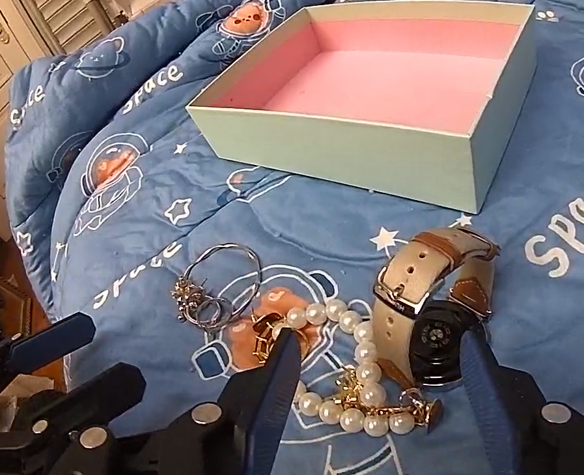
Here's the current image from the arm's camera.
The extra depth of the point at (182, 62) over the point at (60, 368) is 130 millimeters.
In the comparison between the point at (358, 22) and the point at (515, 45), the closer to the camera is the point at (515, 45).
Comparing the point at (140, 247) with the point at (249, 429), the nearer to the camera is the point at (249, 429).
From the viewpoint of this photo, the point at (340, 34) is 317 millimeters away.
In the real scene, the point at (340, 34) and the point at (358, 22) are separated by 25 millimeters, point to point.
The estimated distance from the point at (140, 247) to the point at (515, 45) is 263 millimeters.
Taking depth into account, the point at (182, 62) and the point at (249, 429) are 372 millimeters apart.
